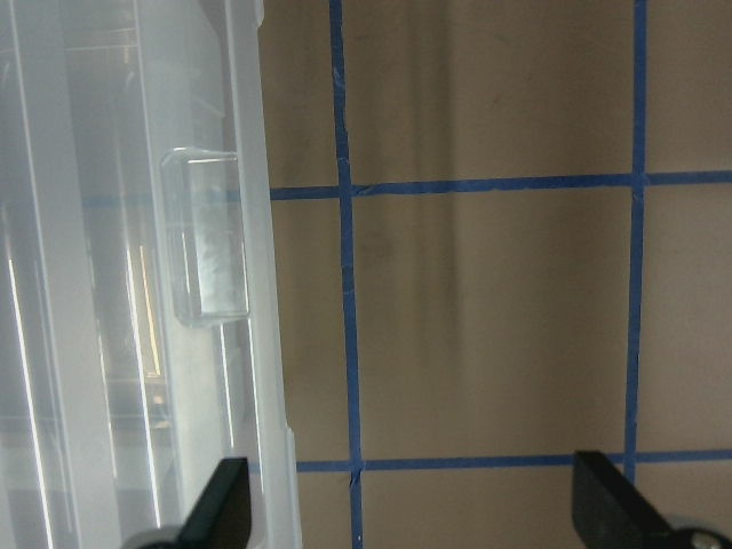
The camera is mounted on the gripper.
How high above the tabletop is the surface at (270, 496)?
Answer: Its height is 18.0 cm.
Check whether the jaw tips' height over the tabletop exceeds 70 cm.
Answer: no
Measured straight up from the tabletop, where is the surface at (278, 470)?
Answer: It's 17.9 cm up.
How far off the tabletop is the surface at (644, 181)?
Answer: Its height is 0.0 cm.
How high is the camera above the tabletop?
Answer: It's 44.2 cm up.
